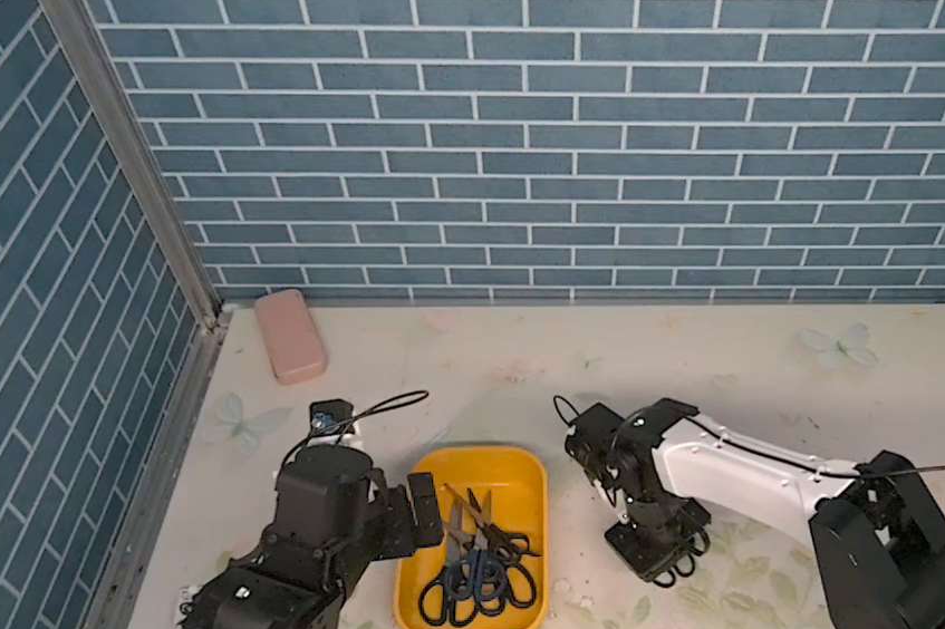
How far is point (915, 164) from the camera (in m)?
1.089
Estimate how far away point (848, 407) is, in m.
1.126
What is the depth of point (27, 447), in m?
0.854
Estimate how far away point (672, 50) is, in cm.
96.0
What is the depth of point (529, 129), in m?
1.048
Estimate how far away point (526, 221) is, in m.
1.160
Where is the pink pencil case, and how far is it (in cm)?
(292, 339), 116.9 cm
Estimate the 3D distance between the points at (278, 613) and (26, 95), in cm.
66.7
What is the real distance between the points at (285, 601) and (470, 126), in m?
0.681
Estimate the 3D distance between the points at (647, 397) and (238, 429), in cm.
54.9
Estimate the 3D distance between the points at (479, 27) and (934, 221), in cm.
68.3
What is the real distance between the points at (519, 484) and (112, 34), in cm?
70.6
